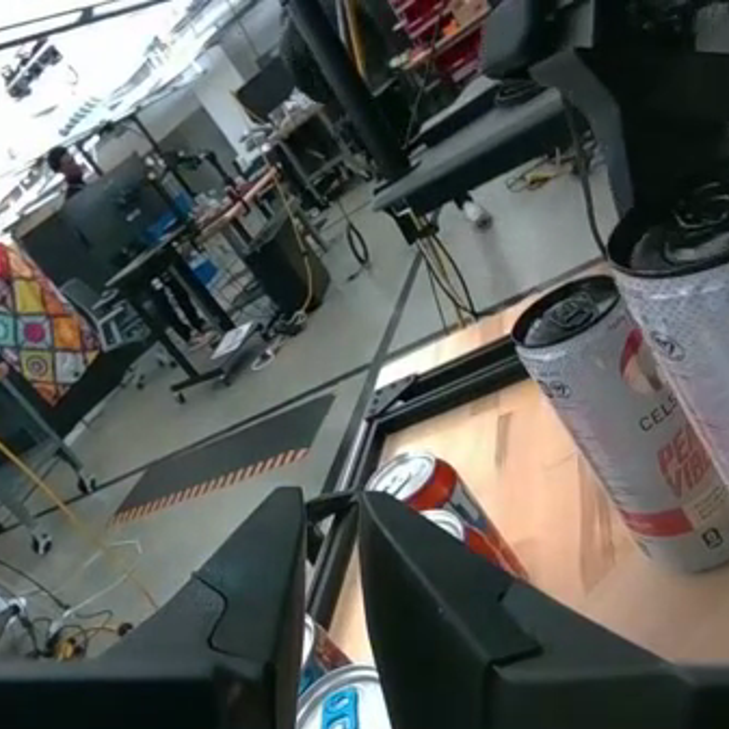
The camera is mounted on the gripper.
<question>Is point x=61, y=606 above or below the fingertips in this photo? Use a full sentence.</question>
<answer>Point x=61, y=606 appears below the fingertips in the photo.</answer>
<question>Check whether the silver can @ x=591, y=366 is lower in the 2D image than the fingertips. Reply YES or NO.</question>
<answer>NO.</answer>
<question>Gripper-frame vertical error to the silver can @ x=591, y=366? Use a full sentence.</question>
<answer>The TCP, moving up or down in gripper coordinates to center on the silver can @ x=591, y=366, needs to go 3.9 cm down.</answer>
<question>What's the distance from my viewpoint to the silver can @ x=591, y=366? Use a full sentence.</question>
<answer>The depth of the silver can @ x=591, y=366 is 31.4 cm.</answer>
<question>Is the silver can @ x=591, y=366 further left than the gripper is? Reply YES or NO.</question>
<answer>NO</answer>
